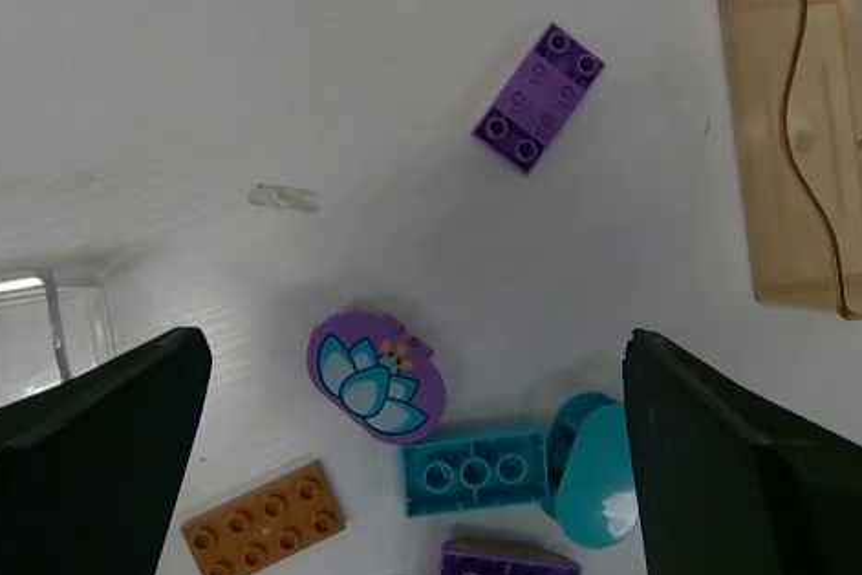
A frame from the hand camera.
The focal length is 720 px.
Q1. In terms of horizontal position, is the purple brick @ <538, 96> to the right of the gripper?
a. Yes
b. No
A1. a.

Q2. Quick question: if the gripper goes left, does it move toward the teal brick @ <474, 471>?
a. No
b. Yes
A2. a.

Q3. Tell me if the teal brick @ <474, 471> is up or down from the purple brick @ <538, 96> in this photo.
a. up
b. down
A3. b.

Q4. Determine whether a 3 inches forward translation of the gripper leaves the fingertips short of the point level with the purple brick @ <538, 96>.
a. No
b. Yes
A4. b.

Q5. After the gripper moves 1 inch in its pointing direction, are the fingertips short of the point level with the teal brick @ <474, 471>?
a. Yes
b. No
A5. a.

